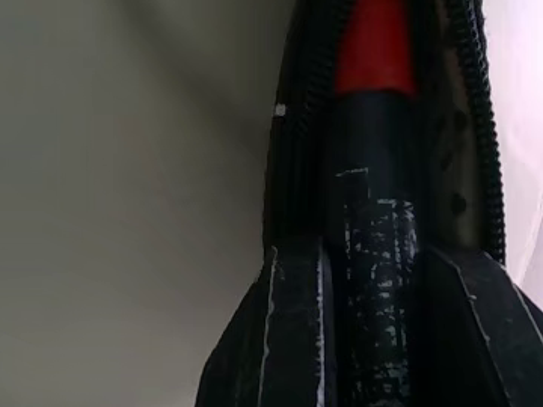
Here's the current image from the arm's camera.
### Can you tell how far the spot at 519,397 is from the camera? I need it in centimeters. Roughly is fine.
6 cm

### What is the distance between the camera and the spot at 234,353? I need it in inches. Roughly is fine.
3 in

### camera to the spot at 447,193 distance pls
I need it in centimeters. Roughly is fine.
10 cm

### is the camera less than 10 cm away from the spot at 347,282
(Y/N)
Y

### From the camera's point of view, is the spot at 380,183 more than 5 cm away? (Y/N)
Y

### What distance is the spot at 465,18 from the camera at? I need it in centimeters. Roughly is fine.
10 cm

